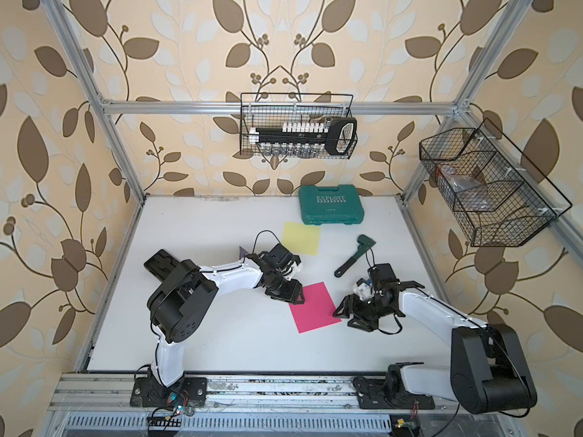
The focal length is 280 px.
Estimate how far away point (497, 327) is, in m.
0.453
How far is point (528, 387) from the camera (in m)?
0.419
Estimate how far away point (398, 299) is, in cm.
63.8
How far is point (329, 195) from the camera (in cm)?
116.2
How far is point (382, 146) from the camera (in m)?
1.078
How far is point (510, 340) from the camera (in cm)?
43.6
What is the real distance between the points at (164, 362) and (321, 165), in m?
0.898
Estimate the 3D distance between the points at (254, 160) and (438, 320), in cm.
82.7
